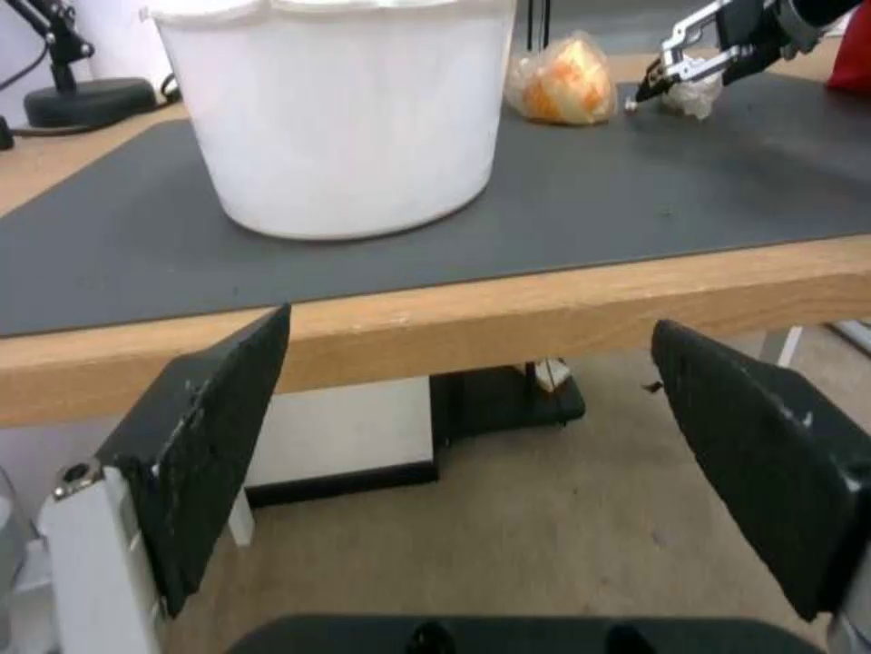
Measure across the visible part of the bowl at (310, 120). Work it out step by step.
Real size ~ 18.0 cm
Edges: (190, 120), (499, 120)
Size in the image = 499 - 190 = 309 px
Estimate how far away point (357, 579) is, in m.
0.978
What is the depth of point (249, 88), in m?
0.214
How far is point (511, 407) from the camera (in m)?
1.294
